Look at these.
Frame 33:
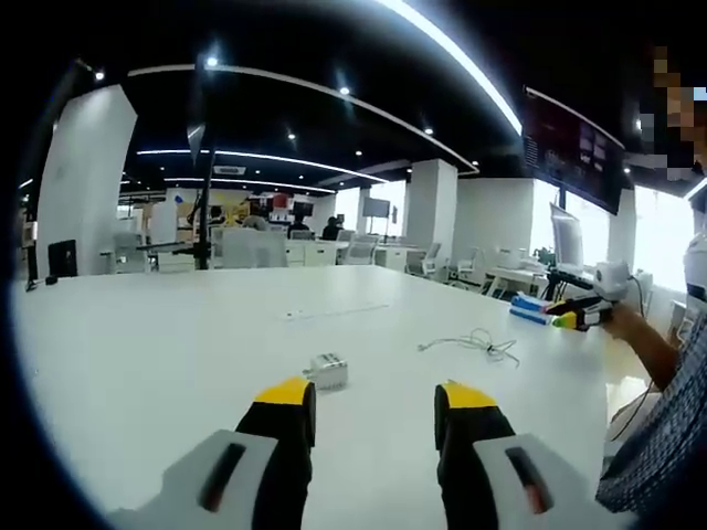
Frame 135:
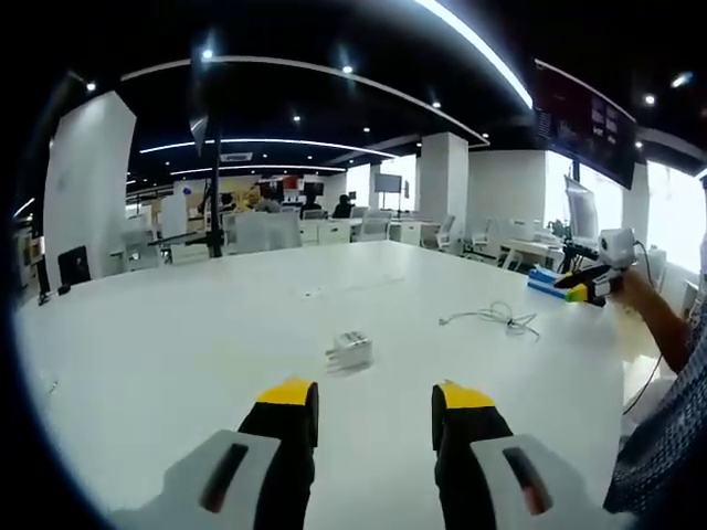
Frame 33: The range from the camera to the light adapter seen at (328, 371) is 26.7 centimeters.
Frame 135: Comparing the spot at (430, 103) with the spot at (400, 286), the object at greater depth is the spot at (430, 103).
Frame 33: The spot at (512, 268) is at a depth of 213.1 centimeters.
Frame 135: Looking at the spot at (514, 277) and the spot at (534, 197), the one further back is the spot at (534, 197).
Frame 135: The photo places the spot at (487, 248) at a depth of 405.6 centimeters.
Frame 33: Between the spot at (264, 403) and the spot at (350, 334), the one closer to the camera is the spot at (264, 403).
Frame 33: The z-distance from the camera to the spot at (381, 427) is 20.8 centimeters.
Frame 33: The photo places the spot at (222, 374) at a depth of 25.0 centimeters.
